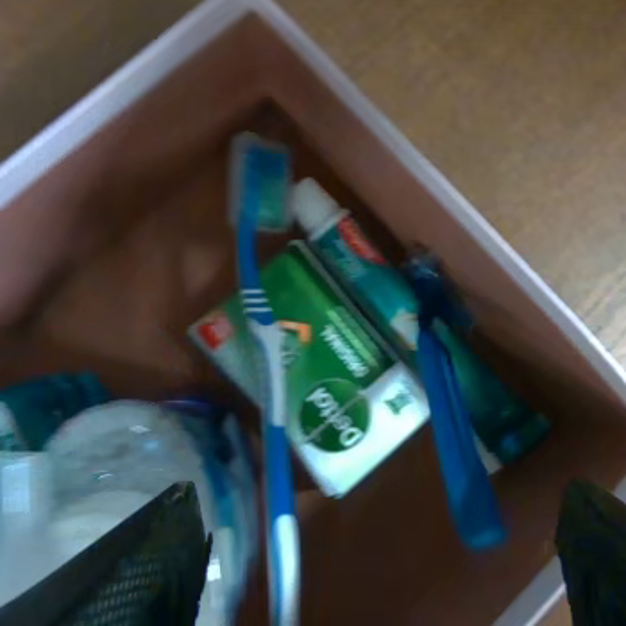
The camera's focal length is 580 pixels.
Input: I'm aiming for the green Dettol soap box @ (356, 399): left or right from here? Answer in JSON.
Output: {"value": "left"}
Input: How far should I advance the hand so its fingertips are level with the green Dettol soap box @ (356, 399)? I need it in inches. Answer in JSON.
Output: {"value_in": 4.5}
